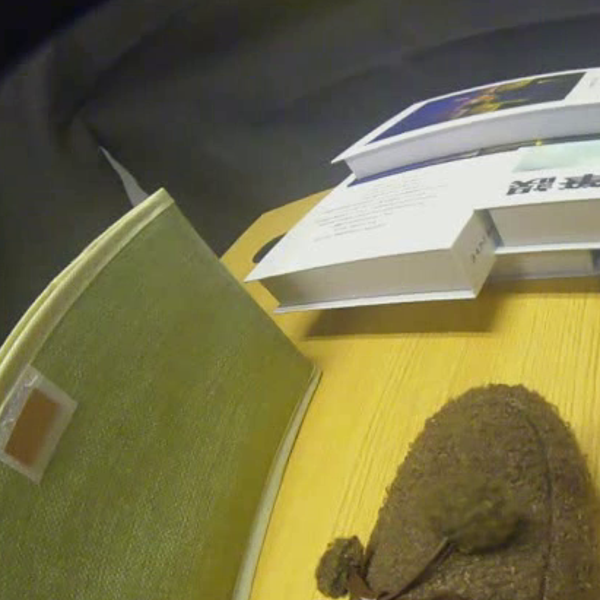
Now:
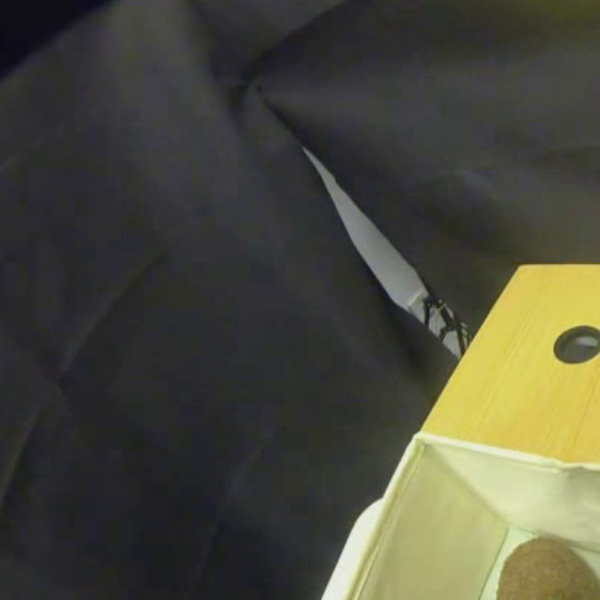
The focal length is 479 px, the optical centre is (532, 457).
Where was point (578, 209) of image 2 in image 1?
[291, 153]
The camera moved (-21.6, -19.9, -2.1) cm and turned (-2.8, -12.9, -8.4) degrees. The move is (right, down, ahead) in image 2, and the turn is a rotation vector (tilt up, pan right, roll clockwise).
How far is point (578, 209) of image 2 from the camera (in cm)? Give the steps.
Match in image 1: (291, 153)
Lens distortion: too large to triangulate
Depth by eye ≈ 54.4 cm
